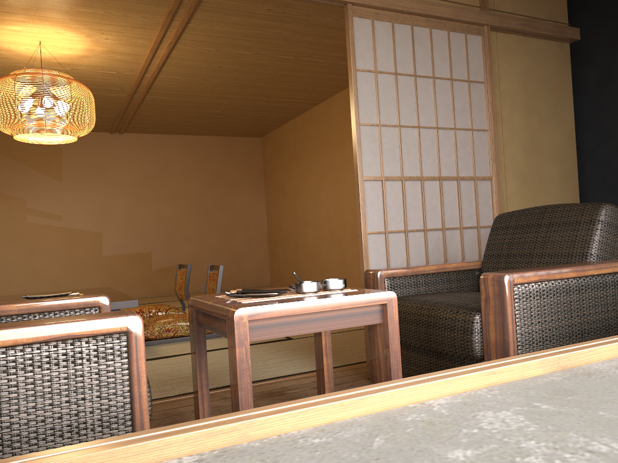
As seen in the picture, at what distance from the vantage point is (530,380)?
1032 millimetres

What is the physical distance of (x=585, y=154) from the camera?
397 centimetres

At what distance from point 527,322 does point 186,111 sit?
6.06 m

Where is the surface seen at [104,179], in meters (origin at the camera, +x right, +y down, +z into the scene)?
(-3.02, -0.93, 7.88)

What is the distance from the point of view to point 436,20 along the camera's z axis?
3.14 m

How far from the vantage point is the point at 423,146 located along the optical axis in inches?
166

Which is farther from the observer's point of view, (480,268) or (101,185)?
(101,185)

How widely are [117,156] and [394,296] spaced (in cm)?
717

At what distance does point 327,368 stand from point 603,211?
1.28 metres

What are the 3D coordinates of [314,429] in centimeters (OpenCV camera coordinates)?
(1, 29, 84)

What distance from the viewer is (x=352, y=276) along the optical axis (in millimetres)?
6535

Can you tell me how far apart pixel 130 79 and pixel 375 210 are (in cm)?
350

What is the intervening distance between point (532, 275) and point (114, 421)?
1.35m

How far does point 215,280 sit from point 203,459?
142 inches

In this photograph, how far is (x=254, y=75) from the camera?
5.70 meters

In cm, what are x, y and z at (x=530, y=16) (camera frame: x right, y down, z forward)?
(146, -148, 352)

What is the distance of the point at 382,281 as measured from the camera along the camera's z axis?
94.8 inches

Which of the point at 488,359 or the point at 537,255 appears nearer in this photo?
the point at 488,359

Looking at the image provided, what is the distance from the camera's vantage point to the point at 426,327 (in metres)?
2.05

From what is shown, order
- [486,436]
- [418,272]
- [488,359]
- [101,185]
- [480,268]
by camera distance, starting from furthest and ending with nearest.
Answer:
1. [101,185]
2. [480,268]
3. [418,272]
4. [488,359]
5. [486,436]

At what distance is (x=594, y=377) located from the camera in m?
1.03

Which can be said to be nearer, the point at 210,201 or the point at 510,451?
the point at 510,451

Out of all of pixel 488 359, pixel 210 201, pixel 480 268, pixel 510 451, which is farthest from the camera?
pixel 210 201
